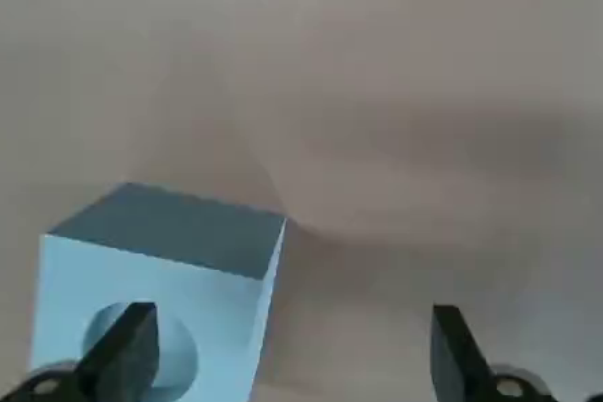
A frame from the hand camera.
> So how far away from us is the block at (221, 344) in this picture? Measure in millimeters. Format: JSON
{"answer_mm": 215}
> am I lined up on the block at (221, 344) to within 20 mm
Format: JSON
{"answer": false}
